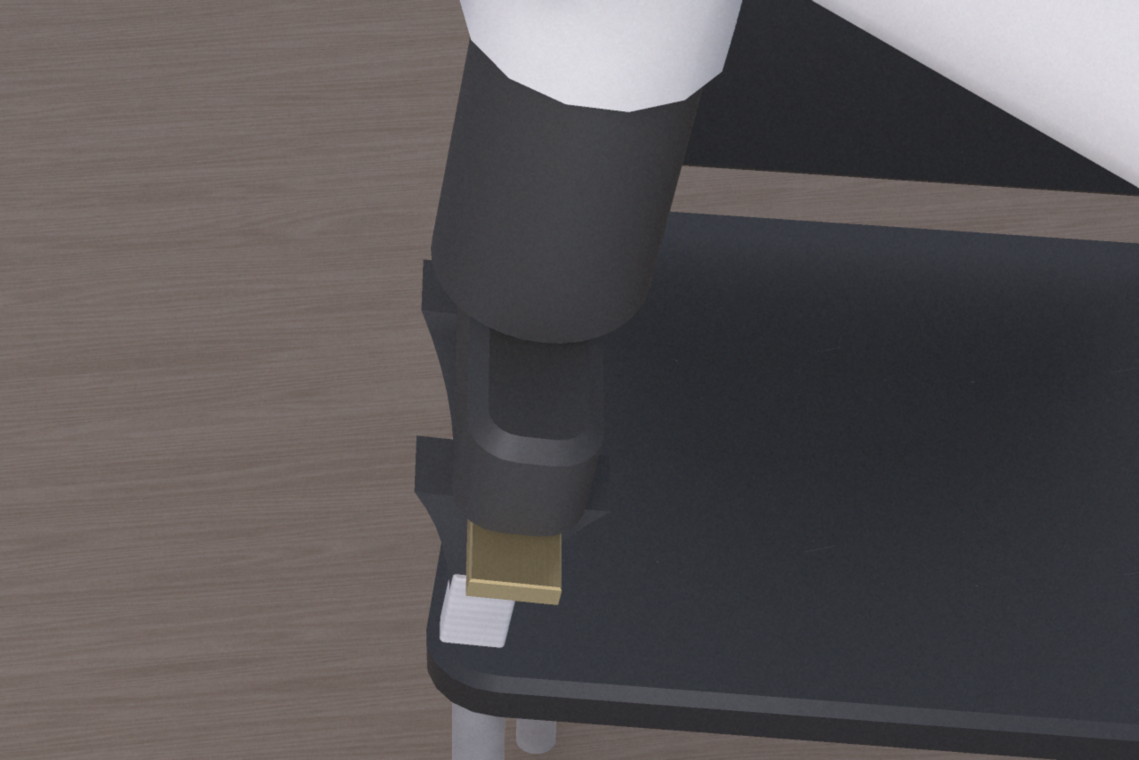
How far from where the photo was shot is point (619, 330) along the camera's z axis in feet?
5.989

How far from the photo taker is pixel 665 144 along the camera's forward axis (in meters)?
0.640

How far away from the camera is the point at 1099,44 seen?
0.464m

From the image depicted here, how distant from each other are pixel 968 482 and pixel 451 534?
3.421ft

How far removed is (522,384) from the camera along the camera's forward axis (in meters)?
0.670

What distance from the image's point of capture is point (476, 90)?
0.640 m

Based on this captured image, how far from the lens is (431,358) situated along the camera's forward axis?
2526mm

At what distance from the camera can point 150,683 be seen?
223.9 centimetres

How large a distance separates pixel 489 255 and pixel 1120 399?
117.4cm

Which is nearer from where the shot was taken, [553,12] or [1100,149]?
[1100,149]

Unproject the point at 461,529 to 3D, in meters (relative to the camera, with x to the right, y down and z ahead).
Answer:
(-0.025, 0.034, 0.714)

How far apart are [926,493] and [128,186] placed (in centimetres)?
115.6

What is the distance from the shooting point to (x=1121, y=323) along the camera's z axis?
6.037 ft

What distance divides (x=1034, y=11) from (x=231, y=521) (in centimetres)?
193.2

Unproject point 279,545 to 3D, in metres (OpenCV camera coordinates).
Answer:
(-0.218, 0.125, 2.352)

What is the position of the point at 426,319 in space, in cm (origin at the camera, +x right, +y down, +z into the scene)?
(-3.4, -1.4, 73.3)

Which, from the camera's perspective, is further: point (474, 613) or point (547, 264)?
point (474, 613)

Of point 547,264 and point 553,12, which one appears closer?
point 553,12

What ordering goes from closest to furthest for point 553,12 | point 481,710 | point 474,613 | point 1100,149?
1. point 1100,149
2. point 553,12
3. point 474,613
4. point 481,710

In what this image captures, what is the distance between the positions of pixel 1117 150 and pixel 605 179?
0.603 ft

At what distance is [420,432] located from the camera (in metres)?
2.455

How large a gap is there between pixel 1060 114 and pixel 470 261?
0.211 metres

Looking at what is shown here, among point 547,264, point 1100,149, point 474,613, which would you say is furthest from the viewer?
point 474,613
